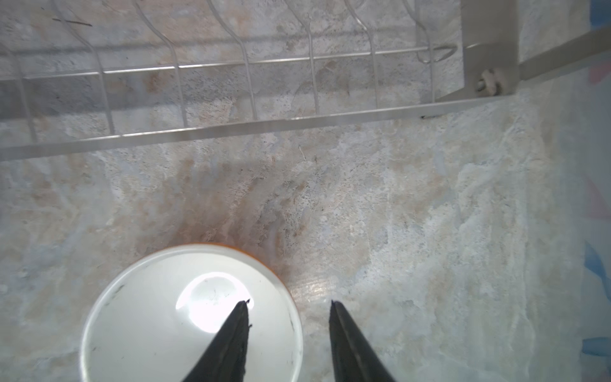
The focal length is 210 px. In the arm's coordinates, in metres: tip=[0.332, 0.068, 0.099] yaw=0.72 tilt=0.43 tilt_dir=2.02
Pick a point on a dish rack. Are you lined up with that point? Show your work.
Dish rack: at (495, 74)
Spot straight below the gripper: (280, 284)
Offset right in the image: about 0.122 m
Offset up in the image: about 0.109 m
Image right, in the arm's axes = (cos(yaw), sin(yaw)) = (cos(0.72), sin(0.72)) = (0.752, 0.659)
Image up, in the arm's axes = (-sin(yaw), cos(yaw)) = (-0.659, 0.752)
Move = offset right * image right + offset up * image up = 0.122 * (0.752, 0.659) + 0.109 * (-0.659, 0.752) = (0.020, 0.162) m
Goal = tip + move = (0.332, 0.068) + (0.020, 0.162) = (0.352, 0.230) m
Distance to move = sqrt(0.020^2 + 0.162^2) = 0.163 m
Lined up (within 0.02 m)? 0.163 >= 0.02, so no
